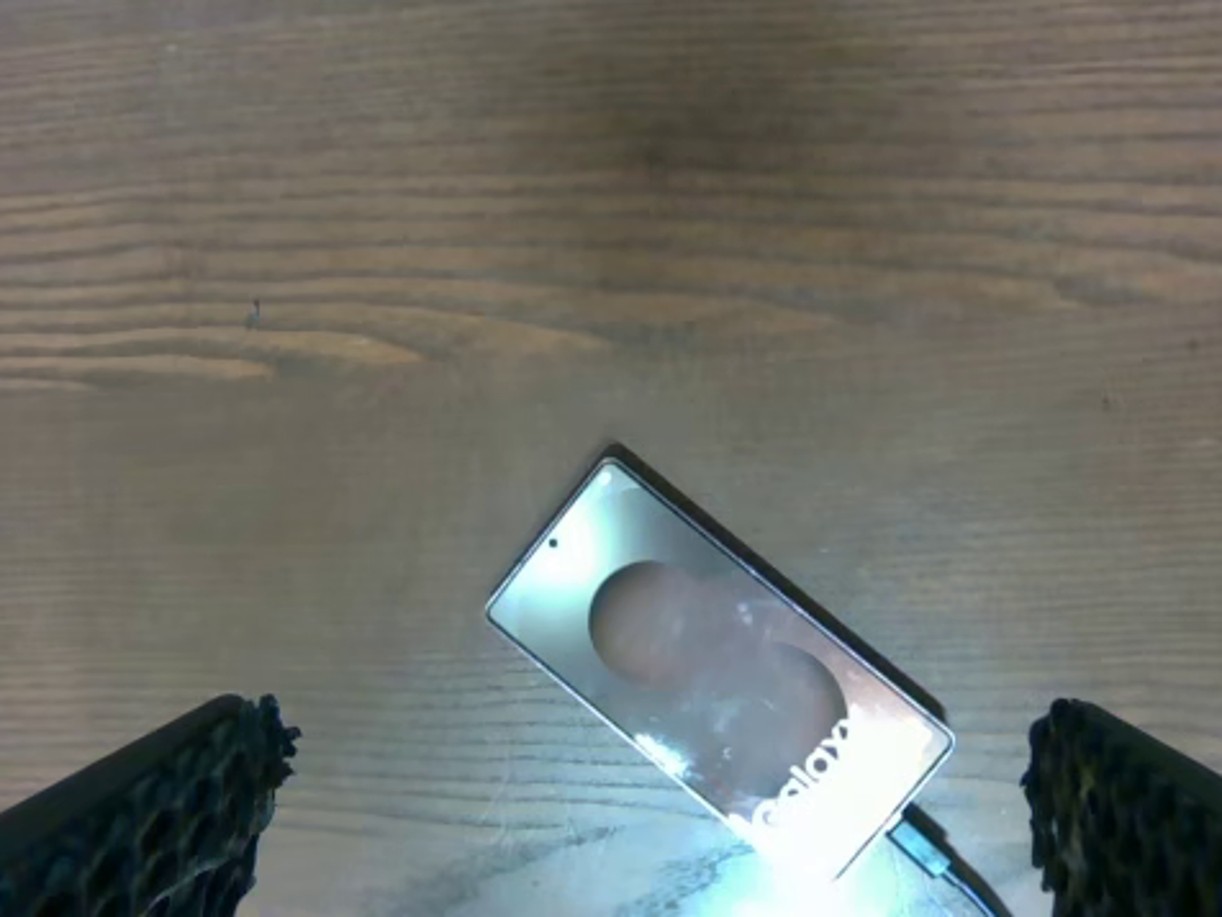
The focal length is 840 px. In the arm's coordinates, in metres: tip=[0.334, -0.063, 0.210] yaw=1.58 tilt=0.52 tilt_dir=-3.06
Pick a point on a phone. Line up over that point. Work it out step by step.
Phone: at (663, 625)
Where the gripper would land: (677, 587)
Offset right in the image ≈ -0.005 m
Offset up in the image ≈ -0.014 m
Image right, in the arm's axes = (cos(yaw), sin(yaw)) = (cos(1.58), sin(1.58)) = (-0.009, 1.000)
Image up, in the arm's axes = (-sin(yaw), cos(yaw)) = (-1.000, -0.009)
Move = offset right × image right + offset up × image up = -0.005 × (-0.009, 1.000) + (-0.014) × (-1.000, -0.009) = (0.014, -0.005) m
Target = tip + move = (0.334, -0.063) + (0.014, -0.005) = (0.348, -0.068) m
Length of the move = √(0.014² + (-0.005)²) = 0.015 m
Lined up before moving (within 0.02 m)? 0.015 < 0.02, so yes
